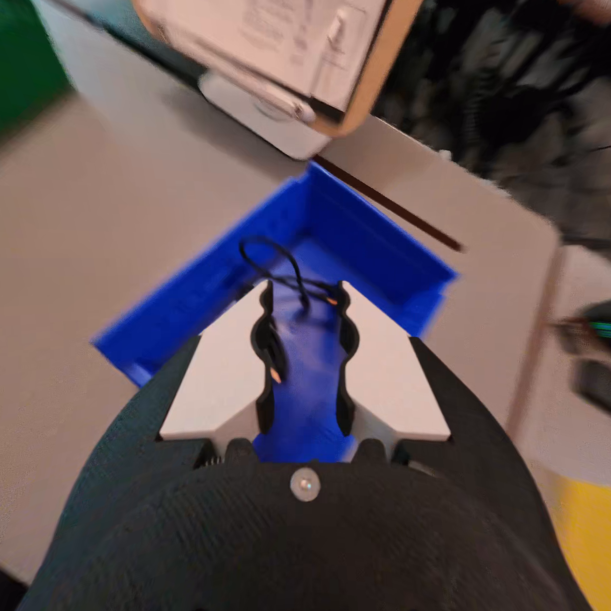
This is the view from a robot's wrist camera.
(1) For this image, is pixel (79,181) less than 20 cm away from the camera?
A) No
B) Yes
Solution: A
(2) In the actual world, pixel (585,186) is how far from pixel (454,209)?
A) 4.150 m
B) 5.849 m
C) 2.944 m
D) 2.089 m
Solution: D
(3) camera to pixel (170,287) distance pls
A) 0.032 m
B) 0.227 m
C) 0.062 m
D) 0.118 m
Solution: B
